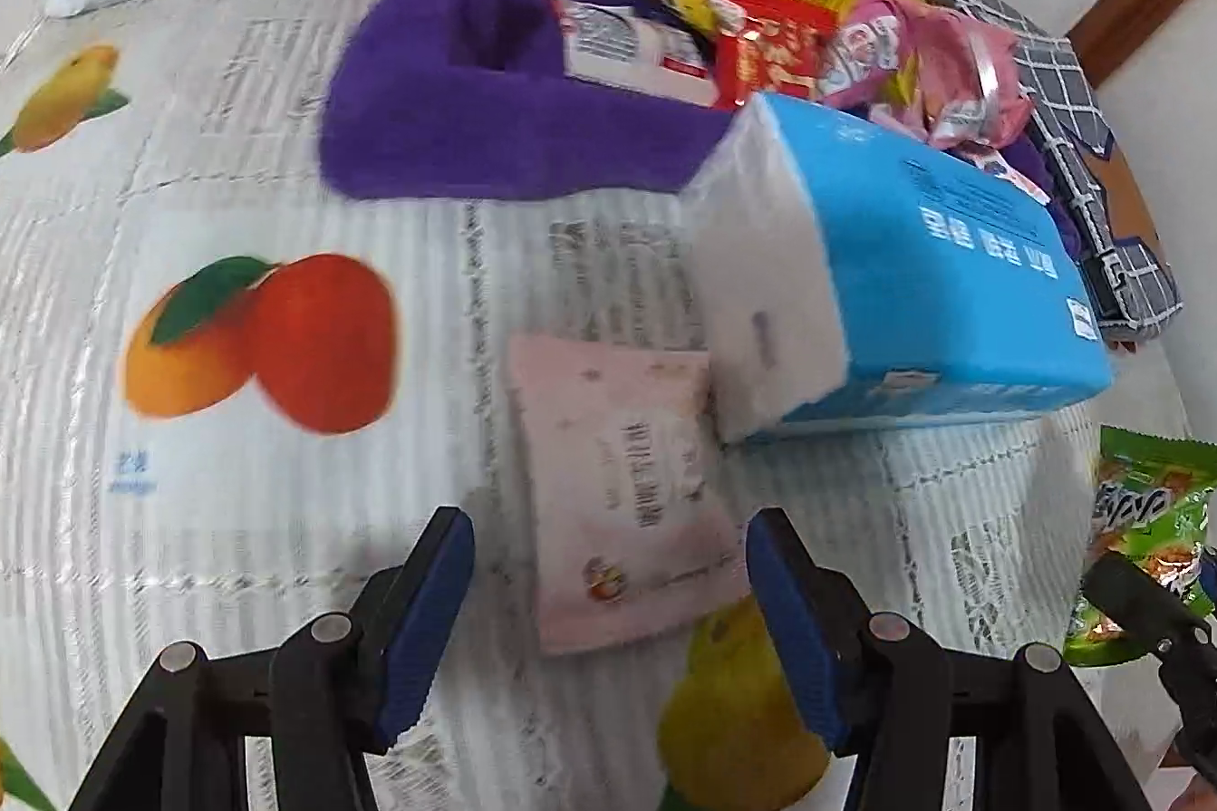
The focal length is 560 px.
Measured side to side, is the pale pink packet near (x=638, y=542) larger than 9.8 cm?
no
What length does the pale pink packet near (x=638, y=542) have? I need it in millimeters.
about 72 mm
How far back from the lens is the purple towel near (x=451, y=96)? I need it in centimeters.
about 13 cm
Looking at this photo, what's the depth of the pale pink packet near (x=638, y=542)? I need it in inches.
about 5 in
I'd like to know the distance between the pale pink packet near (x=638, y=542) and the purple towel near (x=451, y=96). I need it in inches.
about 5 in
